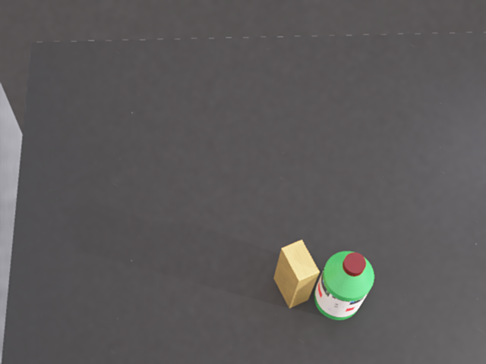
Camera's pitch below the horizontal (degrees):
61
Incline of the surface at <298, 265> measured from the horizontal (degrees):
0
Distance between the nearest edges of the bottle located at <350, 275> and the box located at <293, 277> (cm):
1.0
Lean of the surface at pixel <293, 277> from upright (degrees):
1
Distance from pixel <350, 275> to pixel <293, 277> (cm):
7.9
